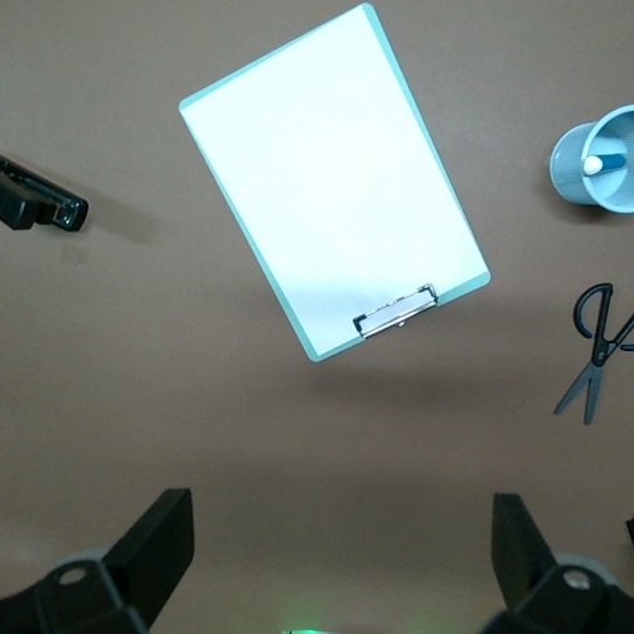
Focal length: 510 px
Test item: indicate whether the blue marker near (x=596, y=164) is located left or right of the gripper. right
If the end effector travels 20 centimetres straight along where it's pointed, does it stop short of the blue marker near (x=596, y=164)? yep
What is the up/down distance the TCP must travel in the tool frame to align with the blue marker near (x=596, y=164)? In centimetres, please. up 15.7 centimetres
